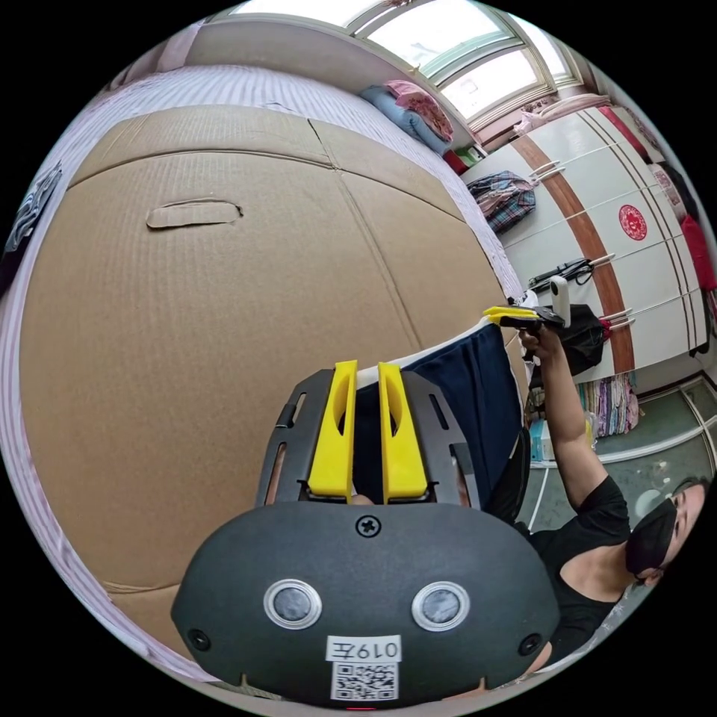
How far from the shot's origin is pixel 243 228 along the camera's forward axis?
27.4 centimetres

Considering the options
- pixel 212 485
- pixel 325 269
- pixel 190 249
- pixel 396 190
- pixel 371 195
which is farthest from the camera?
pixel 396 190

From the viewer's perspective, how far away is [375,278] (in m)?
0.426

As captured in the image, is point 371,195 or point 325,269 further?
point 371,195

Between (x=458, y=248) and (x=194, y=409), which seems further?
(x=458, y=248)

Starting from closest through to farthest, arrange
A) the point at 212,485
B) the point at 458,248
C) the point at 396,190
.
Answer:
the point at 212,485, the point at 396,190, the point at 458,248

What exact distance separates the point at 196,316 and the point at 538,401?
14.642 feet

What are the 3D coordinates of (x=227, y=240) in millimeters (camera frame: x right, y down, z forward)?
(-208, -193, 256)

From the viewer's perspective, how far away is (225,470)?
0.198 metres

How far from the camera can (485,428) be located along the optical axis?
1.761 ft

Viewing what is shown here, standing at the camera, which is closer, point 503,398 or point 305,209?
point 305,209

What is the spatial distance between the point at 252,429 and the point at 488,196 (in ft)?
11.710

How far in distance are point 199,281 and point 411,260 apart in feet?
1.658

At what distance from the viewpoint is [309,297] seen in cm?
32.3

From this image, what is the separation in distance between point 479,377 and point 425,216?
639 millimetres

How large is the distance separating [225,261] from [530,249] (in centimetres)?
356.2

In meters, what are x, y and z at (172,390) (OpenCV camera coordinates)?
(-0.218, 0.031, 0.183)

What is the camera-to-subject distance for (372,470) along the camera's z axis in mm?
284

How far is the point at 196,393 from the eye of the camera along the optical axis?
20.0 centimetres

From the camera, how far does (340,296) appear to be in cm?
35.9

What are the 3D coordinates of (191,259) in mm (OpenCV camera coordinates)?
(-241, -149, 219)

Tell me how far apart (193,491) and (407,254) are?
65.8 cm

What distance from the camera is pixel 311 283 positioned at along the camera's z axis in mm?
331
